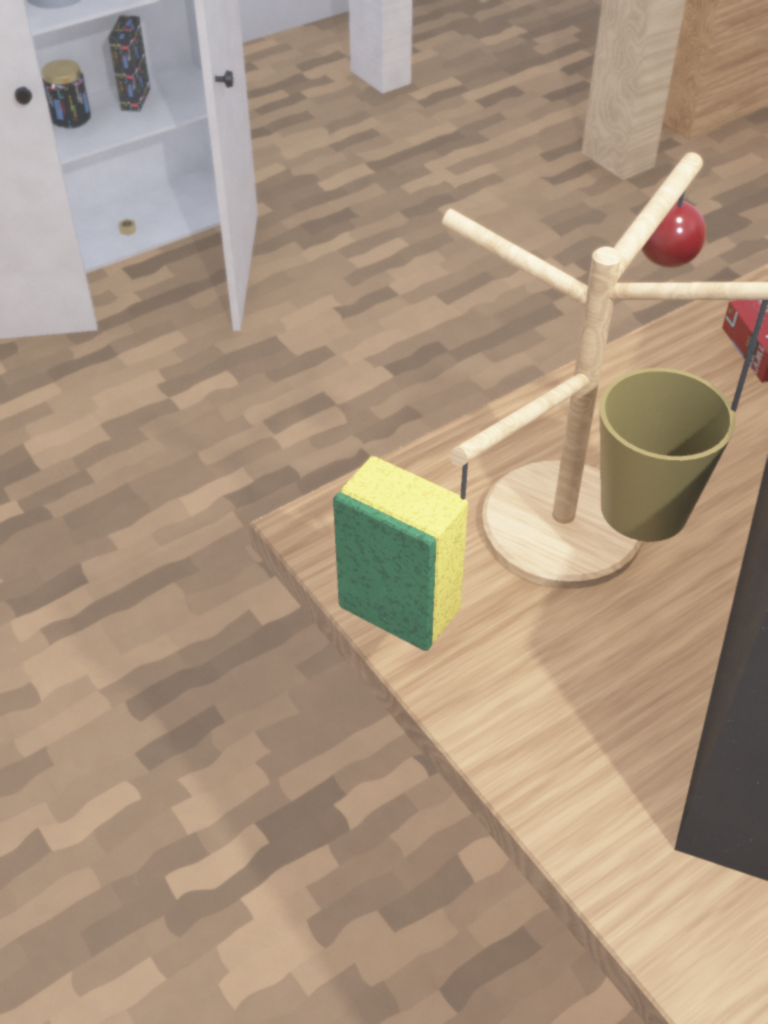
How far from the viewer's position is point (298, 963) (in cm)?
148.5

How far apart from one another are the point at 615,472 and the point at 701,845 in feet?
0.69

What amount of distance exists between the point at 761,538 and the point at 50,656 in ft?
4.39

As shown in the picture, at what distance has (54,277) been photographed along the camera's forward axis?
2196mm

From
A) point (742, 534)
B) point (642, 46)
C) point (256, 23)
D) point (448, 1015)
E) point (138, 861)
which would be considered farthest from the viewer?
point (256, 23)

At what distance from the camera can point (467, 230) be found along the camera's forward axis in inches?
27.49

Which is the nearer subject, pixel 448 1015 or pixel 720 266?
pixel 448 1015

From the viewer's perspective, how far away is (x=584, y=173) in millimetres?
2667

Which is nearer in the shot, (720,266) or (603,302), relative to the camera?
(603,302)

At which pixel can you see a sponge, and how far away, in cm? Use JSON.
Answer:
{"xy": [399, 551], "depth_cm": 61.0}

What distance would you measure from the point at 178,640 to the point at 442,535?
1274 mm

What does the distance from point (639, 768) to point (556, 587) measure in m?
0.14

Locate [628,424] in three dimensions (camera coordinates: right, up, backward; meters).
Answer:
(0.148, 0.053, -0.726)

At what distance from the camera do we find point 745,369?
2.162ft

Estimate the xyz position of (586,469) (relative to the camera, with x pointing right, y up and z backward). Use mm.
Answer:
(143, 30, -850)

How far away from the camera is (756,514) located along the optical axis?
0.80 metres

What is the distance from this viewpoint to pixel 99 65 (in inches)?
93.34

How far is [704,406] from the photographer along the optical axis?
704mm

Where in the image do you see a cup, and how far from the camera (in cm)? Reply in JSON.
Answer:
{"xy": [660, 427], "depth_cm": 73.0}
